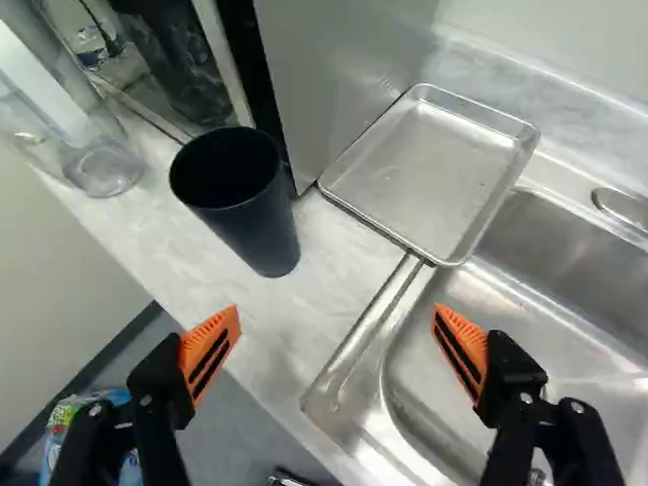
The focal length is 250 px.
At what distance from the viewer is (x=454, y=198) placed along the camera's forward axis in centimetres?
37.7

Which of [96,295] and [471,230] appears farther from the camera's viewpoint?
[96,295]

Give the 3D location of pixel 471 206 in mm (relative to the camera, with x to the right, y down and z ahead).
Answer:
(226, -56, 369)

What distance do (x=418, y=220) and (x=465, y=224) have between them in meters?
0.068

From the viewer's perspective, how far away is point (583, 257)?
38.8 centimetres

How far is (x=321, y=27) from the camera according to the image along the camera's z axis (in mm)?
225

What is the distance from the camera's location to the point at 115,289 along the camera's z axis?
0.938 meters

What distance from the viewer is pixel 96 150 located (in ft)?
1.190

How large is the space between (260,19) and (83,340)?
1294 millimetres

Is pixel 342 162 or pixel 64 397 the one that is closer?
pixel 342 162

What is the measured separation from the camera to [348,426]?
0.247 meters

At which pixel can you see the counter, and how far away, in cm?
(294, 318), 31.3 cm

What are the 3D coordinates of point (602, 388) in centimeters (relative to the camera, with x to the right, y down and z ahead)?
(51.9, 27.2, 40.7)

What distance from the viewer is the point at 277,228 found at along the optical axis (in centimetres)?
23.8

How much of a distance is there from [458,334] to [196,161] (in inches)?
9.54

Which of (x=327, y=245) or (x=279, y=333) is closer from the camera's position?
(x=279, y=333)

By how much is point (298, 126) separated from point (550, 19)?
0.419 m

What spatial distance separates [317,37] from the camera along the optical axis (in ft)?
0.752
